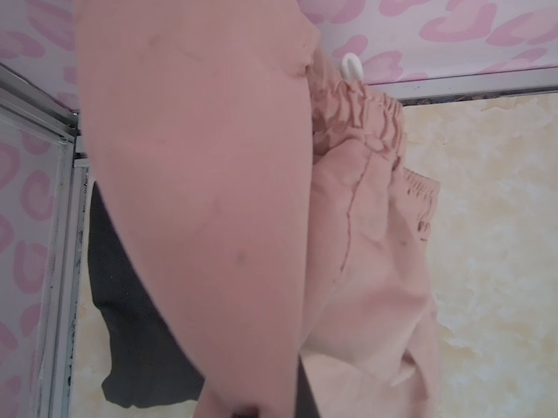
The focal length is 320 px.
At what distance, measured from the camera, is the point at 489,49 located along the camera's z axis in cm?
32.7

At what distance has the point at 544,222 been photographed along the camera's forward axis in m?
0.326

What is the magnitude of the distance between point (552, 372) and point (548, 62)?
30.5cm

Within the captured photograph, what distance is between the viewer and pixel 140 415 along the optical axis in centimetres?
33.5

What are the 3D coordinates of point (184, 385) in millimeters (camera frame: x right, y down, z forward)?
(-90, 156, 314)

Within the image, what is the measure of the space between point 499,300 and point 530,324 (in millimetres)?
31

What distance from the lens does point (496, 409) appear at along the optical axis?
0.310 metres

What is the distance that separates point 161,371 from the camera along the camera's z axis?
31.1 centimetres

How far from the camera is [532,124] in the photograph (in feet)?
1.113

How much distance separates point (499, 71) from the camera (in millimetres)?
351

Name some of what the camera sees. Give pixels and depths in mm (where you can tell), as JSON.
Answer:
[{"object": "black garment", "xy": [136, 338], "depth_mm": 314}, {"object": "pink shorts", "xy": [205, 191]}]

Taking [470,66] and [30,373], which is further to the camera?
[30,373]

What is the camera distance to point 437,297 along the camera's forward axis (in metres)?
0.326

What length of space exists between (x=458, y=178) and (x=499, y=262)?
87 millimetres

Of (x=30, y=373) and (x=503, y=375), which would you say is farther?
(x=30, y=373)

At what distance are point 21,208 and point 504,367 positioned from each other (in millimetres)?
537

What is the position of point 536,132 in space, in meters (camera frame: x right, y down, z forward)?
(0.277, -0.079, 0.338)

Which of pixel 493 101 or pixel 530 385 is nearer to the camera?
pixel 530 385
